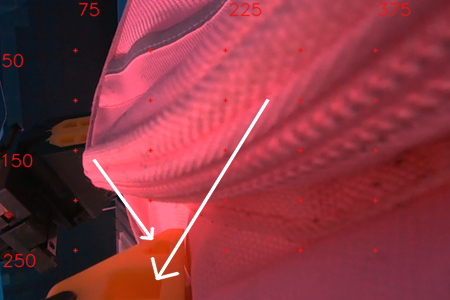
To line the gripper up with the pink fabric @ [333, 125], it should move 1.9 cm right and 4.8 cm up.
